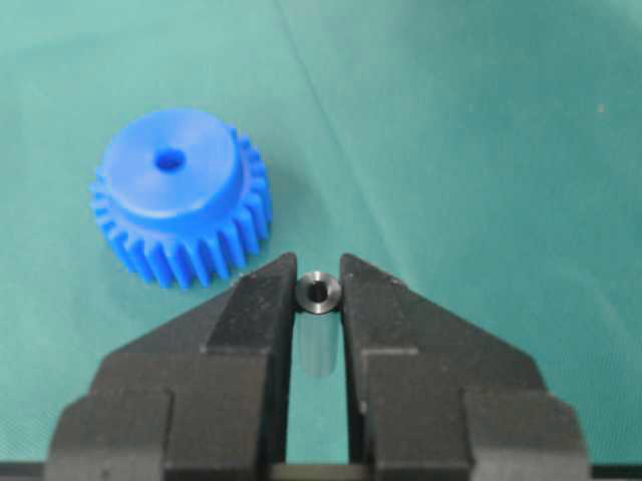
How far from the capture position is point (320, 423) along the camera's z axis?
265 millimetres

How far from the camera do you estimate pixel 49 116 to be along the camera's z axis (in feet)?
1.183

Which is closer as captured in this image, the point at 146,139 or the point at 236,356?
the point at 236,356

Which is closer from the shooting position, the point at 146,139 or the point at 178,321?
the point at 178,321

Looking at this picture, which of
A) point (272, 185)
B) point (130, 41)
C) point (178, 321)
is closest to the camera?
point (178, 321)

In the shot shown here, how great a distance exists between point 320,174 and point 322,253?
46 millimetres

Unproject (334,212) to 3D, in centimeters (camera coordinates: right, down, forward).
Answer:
(0.9, -1.8, 31.8)

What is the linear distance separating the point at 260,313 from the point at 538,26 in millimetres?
332

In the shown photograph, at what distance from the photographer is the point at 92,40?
15.40 inches

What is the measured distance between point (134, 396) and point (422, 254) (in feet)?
0.762

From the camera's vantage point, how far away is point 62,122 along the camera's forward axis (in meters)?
0.357

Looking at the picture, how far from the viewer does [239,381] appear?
8.9 cm

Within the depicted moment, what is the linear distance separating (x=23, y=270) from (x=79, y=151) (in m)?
0.073

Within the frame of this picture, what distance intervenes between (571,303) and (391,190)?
3.88 inches

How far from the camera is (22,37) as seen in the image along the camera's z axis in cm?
39.6

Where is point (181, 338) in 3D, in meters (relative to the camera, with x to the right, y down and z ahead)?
(-0.021, 0.014, 0.100)

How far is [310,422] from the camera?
265mm

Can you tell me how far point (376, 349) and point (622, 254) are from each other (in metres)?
0.239

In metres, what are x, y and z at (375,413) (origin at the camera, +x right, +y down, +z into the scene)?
(0.008, 0.022, 0.086)

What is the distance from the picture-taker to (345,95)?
0.358 meters

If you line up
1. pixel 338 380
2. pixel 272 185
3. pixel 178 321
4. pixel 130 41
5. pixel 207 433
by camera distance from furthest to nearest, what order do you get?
1. pixel 130 41
2. pixel 272 185
3. pixel 338 380
4. pixel 178 321
5. pixel 207 433

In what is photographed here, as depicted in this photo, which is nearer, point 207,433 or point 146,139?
point 207,433

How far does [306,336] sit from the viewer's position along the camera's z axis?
6.26 inches
